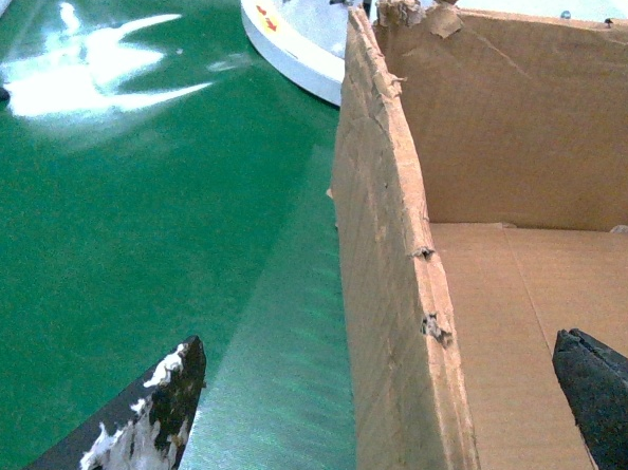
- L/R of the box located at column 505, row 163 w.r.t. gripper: right
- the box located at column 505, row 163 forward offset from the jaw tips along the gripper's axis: 0.254 m
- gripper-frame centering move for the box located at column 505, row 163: right: 0.118 m, down: 0.042 m
